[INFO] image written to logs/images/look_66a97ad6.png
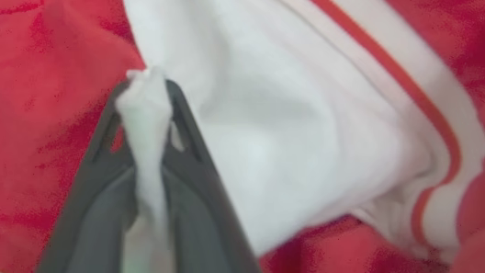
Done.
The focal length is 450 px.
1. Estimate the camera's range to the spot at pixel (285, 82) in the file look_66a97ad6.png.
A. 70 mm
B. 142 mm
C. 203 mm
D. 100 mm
D
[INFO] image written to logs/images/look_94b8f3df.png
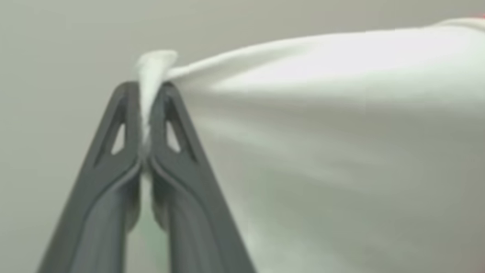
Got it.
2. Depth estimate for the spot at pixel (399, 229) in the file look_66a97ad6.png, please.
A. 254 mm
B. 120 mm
B
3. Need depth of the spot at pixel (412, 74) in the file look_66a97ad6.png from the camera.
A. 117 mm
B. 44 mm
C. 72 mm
A
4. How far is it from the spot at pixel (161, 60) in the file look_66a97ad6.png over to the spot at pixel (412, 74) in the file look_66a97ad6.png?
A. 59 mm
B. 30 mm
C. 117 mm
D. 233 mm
A
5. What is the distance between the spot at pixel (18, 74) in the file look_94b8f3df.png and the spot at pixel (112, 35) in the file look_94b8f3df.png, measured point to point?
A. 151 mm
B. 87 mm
B
